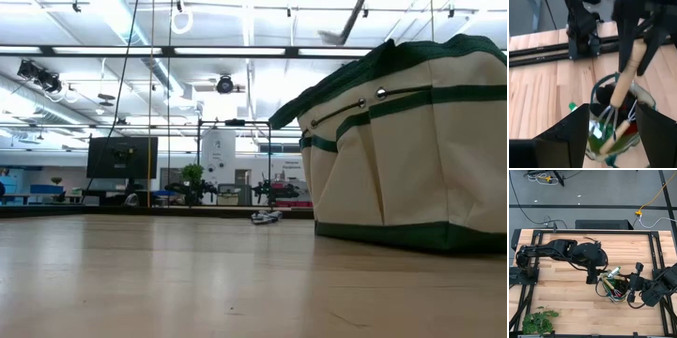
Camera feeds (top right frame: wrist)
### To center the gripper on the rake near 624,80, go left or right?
Right.

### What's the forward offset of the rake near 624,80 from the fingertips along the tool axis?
0.084 m.

